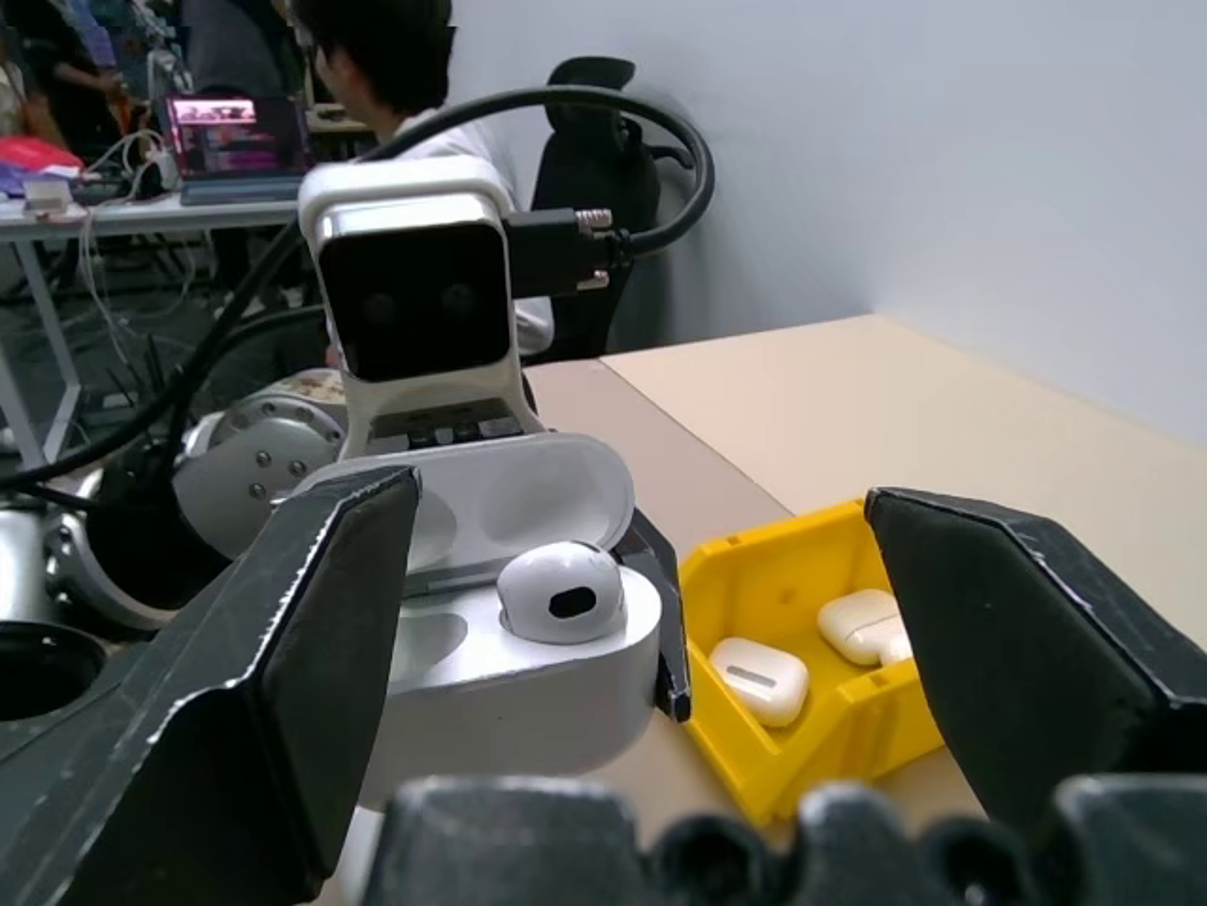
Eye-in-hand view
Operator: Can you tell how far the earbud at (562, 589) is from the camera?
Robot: 11 cm
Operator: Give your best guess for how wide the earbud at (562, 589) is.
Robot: 2 cm
